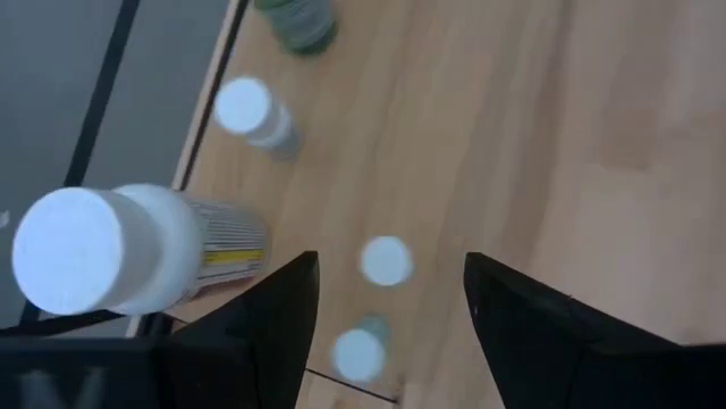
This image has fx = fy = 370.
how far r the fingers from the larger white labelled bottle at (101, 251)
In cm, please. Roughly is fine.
About 12 centimetres
